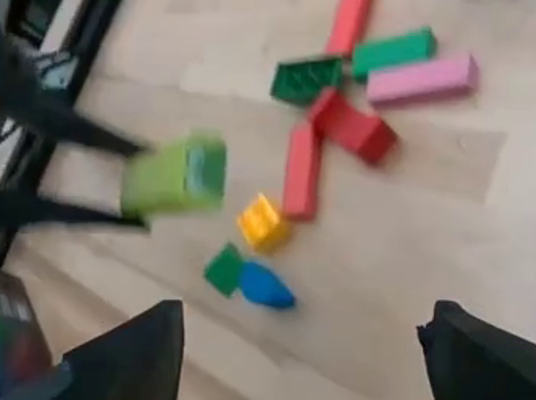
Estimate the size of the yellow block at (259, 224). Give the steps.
True size ≈ 3.9 cm
Edges: (245, 210), (279, 243)
Size in pixels = √((279 - 245)² + (243 - 210)²) = 47 px
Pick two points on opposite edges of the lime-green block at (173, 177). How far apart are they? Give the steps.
True size ≈ 2.4 cm
Edges: (170, 145), (177, 212)
Size in pixels = √((177 - 170)² + (212 - 145)²) = 67 px
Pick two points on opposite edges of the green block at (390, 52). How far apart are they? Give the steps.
True size ≈ 6.3 cm
Edges: (352, 66), (434, 38)
Size in pixels = √((434 - 352)² + (66 - 38)²) = 87 px
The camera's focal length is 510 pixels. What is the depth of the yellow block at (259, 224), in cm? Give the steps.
Depth = focal length × true size / size in pixels = 510 × 3.9 / 47 = 42.3 cm
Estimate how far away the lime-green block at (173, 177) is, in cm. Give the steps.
Depth = focal length × true size / size in pixels = 510 × 2.4 / 67 = 18.3 cm
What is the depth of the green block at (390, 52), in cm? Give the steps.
Depth = focal length × true size / size in pixels = 510 × 6.3 / 87 = 36.9 cm
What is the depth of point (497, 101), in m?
0.33
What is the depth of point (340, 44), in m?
0.41
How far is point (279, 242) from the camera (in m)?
0.41
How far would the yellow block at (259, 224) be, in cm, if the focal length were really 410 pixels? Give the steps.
Depth = focal length × true size / size in pixels = 410 × 3.9 / 47 = 34.0 cm
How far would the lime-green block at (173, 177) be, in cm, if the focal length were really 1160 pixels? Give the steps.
Depth = focal length × true size / size in pixels = 1160 × 2.4 / 67 = 41.6 cm
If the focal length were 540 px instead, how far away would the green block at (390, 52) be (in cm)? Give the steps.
Depth = focal length × true size / size in pixels = 540 × 6.3 / 87 = 39.1 cm
